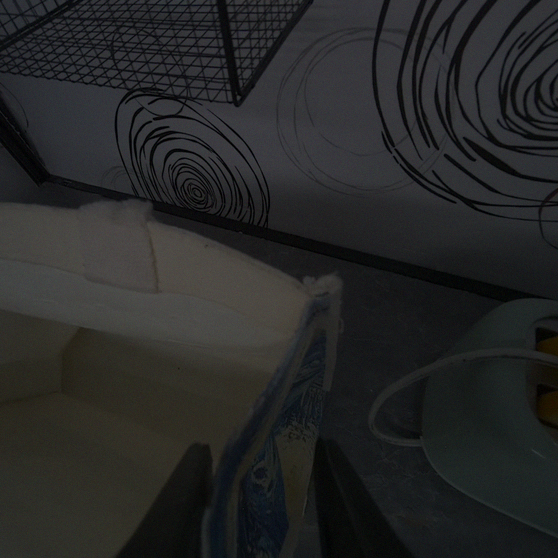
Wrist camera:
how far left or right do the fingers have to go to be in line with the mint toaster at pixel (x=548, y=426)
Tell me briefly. About 7 inches to the right.
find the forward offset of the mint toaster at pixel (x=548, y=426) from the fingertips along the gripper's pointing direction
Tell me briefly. 3 inches in the pointing direction.
